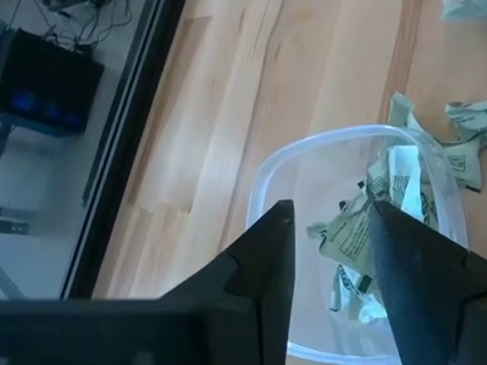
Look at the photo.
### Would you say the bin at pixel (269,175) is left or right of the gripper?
Left

